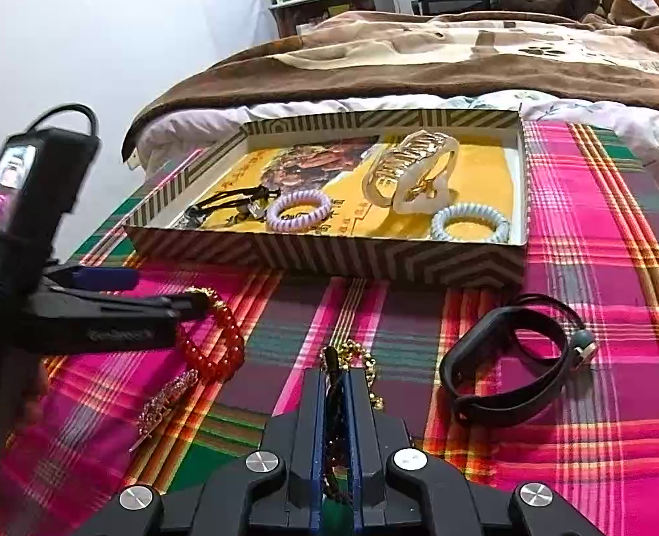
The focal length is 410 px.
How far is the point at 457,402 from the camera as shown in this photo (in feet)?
0.522

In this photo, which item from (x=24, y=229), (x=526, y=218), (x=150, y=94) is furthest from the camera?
(x=150, y=94)

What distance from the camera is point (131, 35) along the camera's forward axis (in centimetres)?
139.6

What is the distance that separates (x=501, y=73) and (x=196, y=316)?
82.1cm

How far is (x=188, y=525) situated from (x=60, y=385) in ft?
0.803

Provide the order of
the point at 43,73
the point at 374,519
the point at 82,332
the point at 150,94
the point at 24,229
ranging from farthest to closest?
the point at 150,94
the point at 43,73
the point at 82,332
the point at 24,229
the point at 374,519

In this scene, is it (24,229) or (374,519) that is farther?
(24,229)

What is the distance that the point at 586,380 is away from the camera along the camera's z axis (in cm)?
16.6

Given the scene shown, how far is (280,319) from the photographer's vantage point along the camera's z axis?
0.811 ft

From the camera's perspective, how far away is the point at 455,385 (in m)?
0.177

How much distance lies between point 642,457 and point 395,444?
0.459ft

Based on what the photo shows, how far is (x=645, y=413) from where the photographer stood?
0.141 m

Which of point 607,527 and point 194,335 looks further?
point 194,335

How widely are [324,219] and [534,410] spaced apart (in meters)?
0.216

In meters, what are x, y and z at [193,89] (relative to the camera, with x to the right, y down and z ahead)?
(-0.332, -0.438, 0.887)

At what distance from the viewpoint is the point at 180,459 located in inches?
7.08

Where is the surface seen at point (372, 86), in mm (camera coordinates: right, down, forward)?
(84, -363, 750)

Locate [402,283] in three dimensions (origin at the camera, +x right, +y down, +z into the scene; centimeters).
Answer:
(4.6, 1.0, 24.9)

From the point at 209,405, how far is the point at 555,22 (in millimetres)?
2096

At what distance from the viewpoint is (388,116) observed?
0.412 m

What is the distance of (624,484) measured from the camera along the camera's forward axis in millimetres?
120

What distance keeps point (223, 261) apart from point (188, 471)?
0.548 ft

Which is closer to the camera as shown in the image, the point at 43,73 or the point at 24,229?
the point at 24,229
